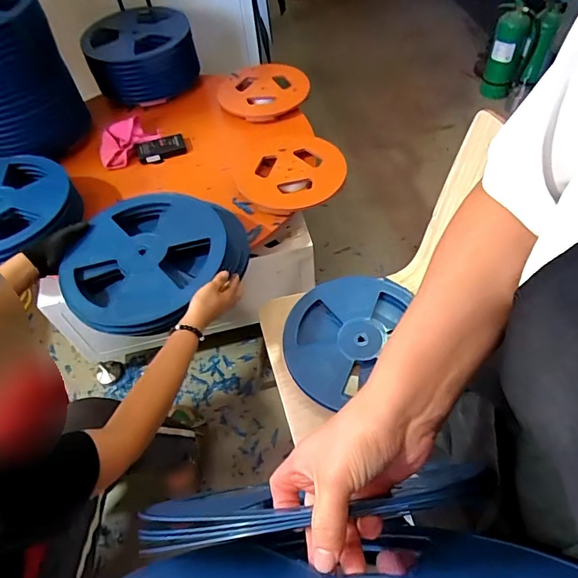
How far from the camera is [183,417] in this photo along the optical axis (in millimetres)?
1201

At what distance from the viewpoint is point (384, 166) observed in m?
1.667

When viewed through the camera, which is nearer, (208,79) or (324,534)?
(324,534)

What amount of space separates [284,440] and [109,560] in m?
0.516

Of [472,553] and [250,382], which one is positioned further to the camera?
[250,382]

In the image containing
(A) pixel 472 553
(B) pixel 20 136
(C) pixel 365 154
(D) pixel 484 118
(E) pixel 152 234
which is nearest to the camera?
(A) pixel 472 553

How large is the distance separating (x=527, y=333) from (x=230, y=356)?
1.174m

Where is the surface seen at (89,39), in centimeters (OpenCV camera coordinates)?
(-54.1, -67.6, 123.5)

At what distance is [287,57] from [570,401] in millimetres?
2046

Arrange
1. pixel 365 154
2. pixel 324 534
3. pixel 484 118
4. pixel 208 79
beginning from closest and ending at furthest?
pixel 324 534
pixel 484 118
pixel 208 79
pixel 365 154

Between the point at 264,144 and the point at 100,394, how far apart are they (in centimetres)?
86.7

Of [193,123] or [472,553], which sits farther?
[193,123]

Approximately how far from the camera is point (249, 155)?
1154mm

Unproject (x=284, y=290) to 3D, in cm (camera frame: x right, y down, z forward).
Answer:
(-1.4, 0.4, 122.3)

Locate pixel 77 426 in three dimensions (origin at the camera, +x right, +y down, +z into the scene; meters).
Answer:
(-0.398, 0.257, 0.850)

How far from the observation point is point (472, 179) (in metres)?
0.801

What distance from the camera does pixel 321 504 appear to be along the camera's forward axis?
0.287 metres

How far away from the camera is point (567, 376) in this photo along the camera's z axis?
0.247 meters

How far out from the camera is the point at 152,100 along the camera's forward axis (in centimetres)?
132.2

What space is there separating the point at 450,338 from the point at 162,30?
50.85 inches

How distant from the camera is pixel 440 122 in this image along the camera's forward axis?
1.788 m

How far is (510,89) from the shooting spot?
177.5 centimetres

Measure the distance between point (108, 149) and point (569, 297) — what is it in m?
1.200
